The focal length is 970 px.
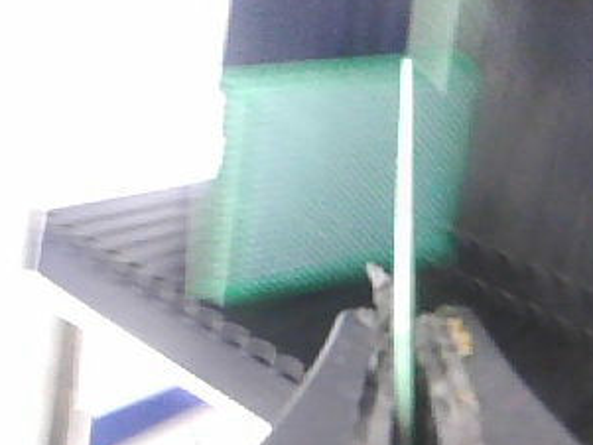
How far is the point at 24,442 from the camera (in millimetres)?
498

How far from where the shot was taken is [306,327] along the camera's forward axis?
24.9 centimetres

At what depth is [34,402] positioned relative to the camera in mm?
493

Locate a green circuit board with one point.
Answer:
[404,182]

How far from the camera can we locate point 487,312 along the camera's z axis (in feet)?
0.891

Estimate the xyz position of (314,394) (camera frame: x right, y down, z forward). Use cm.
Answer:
(0.2, 1.6, 9.3)

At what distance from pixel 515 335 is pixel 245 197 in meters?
0.084

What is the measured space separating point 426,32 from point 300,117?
0.058m

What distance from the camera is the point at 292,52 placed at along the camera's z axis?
30.5cm

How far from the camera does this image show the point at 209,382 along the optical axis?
25.4 centimetres

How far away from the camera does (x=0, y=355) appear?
461 mm

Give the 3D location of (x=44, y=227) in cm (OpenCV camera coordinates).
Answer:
(-7.1, 0.1, 28.8)

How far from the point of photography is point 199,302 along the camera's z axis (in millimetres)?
253
